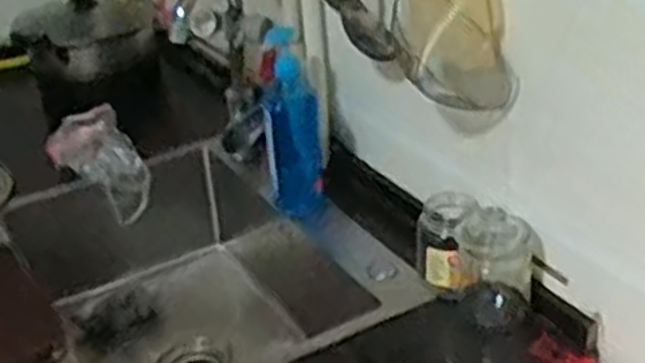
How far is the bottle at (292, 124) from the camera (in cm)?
132.2
